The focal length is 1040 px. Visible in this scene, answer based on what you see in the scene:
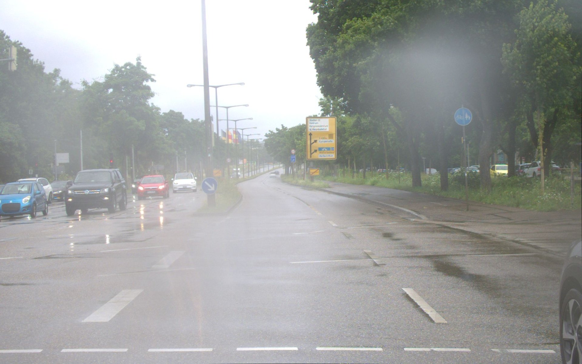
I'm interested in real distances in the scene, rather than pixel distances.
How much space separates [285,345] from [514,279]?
5.49m

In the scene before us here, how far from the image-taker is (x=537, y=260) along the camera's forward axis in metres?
16.1

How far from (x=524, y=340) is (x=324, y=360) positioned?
2.12 m

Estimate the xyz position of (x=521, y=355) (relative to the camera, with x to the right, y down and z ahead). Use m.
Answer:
(1.89, 1.43, 8.46)

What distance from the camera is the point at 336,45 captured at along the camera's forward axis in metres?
61.6

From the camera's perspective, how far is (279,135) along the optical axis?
119 feet

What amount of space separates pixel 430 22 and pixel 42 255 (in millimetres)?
26342

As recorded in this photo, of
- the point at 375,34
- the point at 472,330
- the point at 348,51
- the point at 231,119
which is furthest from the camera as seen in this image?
the point at 348,51

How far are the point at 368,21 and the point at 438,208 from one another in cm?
1881

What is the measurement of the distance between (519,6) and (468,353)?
33.2m

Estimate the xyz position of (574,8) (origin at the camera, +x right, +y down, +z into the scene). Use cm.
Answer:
(1107, -652, 4028)

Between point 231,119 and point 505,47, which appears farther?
point 505,47

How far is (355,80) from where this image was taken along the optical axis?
195 ft

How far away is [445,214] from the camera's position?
33.8 m

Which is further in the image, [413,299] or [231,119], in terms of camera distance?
[231,119]

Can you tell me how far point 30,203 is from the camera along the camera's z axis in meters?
40.9

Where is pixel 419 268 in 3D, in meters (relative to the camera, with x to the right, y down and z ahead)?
(1.90, 1.31, 15.10)

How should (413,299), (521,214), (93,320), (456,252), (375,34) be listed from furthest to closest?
(375,34), (521,214), (456,252), (413,299), (93,320)

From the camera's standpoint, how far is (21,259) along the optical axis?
17738 mm

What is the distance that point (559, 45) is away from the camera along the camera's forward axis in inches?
1341

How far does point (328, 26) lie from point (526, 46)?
2773 cm

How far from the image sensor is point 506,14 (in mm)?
40217
